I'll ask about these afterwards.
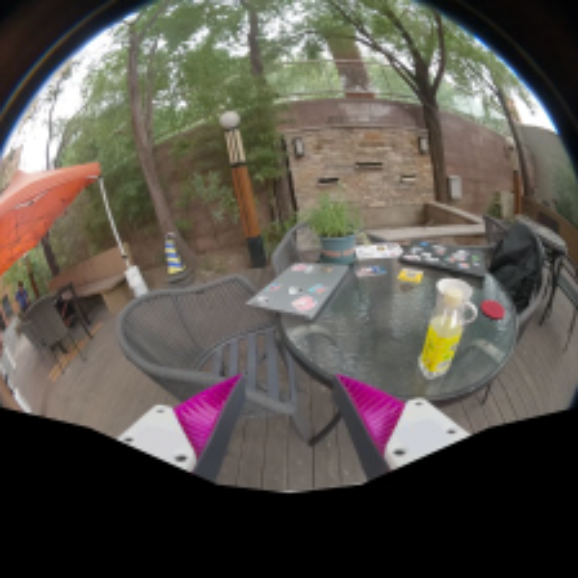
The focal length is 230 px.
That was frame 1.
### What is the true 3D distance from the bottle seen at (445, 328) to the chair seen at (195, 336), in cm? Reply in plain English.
About 108.1 cm, straight-line.

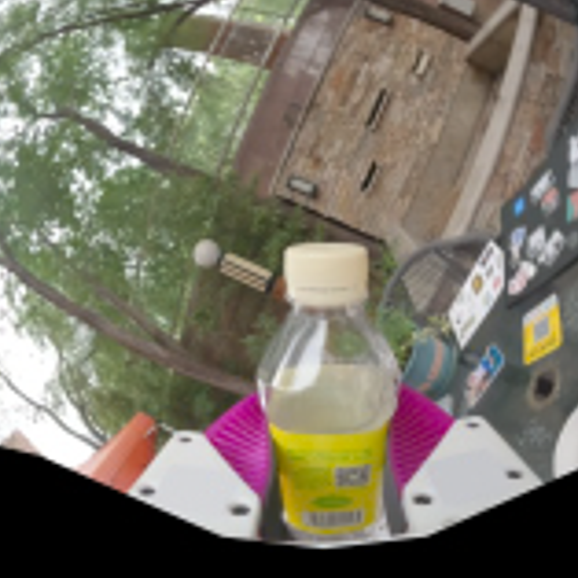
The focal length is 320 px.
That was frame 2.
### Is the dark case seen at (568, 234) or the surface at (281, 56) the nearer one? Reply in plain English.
The nearer one is the dark case seen at (568, 234).

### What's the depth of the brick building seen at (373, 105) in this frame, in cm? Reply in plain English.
That's 278.2 cm.

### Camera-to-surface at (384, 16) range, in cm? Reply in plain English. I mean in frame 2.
Depth: 235.8 cm.

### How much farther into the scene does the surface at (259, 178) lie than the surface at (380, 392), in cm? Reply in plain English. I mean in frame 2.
Around 314.5 cm deeper.

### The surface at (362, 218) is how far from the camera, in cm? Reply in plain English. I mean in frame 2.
318.8 cm or so.

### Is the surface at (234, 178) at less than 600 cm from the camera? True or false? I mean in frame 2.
True

